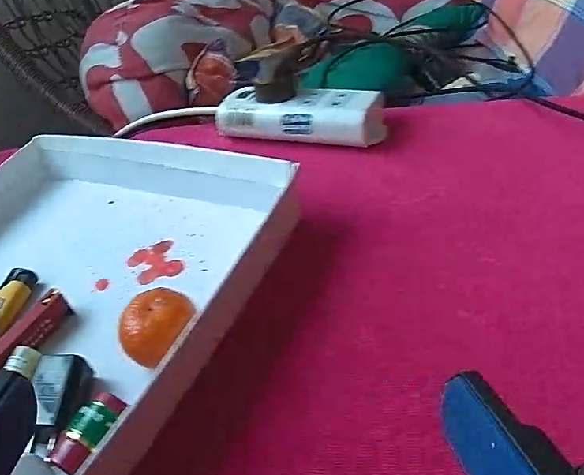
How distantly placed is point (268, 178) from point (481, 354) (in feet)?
0.52

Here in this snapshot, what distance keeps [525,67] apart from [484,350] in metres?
0.35

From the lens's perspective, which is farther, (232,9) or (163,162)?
(232,9)

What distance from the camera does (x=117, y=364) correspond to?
23.3 cm

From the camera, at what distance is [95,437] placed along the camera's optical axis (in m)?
0.17

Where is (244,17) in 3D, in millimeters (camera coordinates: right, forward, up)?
(-55, 563, 275)

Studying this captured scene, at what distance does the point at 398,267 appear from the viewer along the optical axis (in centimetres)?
25.7

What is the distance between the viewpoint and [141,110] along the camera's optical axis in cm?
43.9

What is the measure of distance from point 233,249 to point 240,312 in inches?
1.87

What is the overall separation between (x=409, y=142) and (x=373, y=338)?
0.17 metres

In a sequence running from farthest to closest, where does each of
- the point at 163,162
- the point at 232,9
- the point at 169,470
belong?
the point at 232,9, the point at 163,162, the point at 169,470

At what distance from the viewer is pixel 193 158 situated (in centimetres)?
31.2

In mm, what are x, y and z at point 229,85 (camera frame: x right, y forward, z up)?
(-61, 465, 151)

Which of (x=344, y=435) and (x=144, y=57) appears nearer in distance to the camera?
(x=344, y=435)

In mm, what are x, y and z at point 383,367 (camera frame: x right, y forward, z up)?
(42, 213, -58)

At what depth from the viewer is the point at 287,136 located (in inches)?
14.19

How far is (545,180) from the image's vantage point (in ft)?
0.93

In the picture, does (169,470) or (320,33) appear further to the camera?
(320,33)

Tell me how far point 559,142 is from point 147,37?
0.39 m

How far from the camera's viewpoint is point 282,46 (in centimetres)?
57.8

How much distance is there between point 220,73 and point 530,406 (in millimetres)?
407

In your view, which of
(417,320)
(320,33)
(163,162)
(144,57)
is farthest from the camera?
(320,33)

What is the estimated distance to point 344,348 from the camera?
225 millimetres
